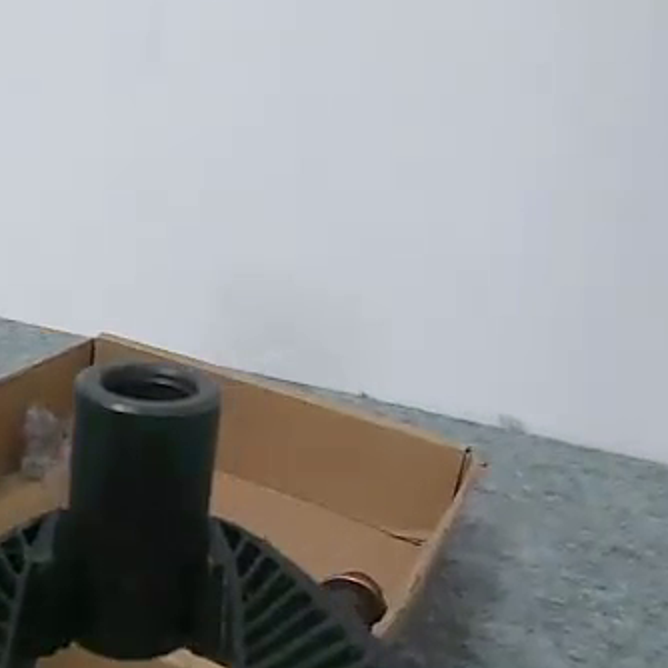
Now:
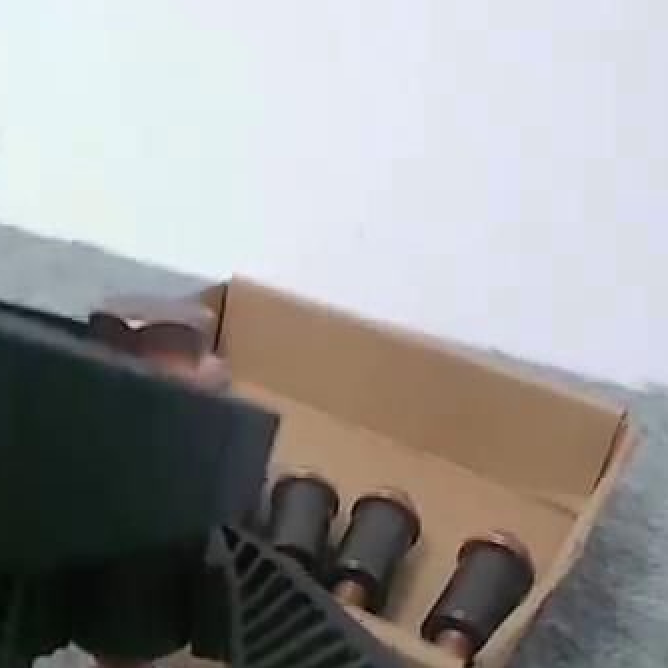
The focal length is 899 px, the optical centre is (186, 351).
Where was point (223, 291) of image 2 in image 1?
[90, 347]
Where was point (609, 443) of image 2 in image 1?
[455, 478]
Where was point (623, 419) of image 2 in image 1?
[466, 455]
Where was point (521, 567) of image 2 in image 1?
[373, 602]
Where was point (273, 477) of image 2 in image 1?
hidden
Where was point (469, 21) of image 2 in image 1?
[316, 86]
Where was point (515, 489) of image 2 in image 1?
[376, 527]
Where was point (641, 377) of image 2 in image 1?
[494, 413]
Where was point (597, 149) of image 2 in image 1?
[439, 202]
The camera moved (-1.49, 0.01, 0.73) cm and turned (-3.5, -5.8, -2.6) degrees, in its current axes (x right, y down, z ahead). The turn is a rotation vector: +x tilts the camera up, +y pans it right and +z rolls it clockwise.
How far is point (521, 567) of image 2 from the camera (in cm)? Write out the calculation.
In image 1: (373, 602)
Lens distortion: small
Corrected for the turn = (373, 602) rotated by (3.5, 5.8, 2.6) degrees = (456, 560)
Disparity in x = 456 - 521 = -65 px
Pixels from centre = 456 - 186 = 270 px
Depth = (focal length × move right - pixels from centre × move ahead) / disparity = (899 × (-1.49) - 270 × 0.73) / (-65) = (-1339.51 - 197.1) / (-65) = -1536.61 / (-65) = 23.6 cm
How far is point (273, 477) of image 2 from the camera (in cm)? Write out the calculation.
In image 1: hidden, so can't triangulate
Depth by eye ≈ 30.4 cm
